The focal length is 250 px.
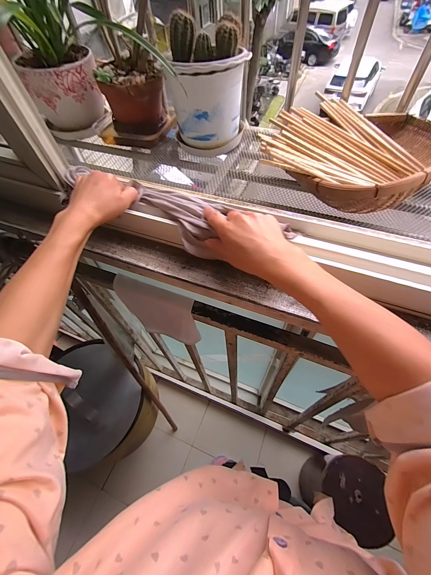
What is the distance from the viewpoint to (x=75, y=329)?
4.246 feet

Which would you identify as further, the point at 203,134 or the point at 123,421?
the point at 123,421

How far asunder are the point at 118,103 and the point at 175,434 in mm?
1295

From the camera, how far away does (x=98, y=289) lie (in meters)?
0.663

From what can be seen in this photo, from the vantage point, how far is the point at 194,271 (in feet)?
1.247

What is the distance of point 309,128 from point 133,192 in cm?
39.3

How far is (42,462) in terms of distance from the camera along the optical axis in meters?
0.214

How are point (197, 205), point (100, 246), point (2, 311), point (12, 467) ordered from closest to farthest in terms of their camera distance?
point (12, 467)
point (2, 311)
point (197, 205)
point (100, 246)

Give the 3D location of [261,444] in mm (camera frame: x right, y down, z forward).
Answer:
(216, 731, 1183)

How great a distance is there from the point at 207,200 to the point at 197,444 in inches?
47.03

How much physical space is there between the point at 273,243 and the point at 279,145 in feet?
0.941

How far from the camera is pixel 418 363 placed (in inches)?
8.02

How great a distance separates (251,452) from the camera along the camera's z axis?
1.173 meters

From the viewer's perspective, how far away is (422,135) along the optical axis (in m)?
0.497

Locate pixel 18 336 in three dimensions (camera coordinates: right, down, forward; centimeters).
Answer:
(-19.2, 4.8, 24.7)

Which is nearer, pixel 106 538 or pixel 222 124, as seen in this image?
pixel 106 538

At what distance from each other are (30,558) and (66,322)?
123.3 cm

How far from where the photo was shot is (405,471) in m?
0.203

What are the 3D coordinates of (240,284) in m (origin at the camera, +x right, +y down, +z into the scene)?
(0.035, -0.004, 0.361)

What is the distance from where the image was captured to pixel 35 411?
22.4 cm

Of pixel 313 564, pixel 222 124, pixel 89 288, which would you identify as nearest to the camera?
pixel 313 564

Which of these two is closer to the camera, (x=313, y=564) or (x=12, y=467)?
(x=12, y=467)

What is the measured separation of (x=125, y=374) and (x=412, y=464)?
890 mm
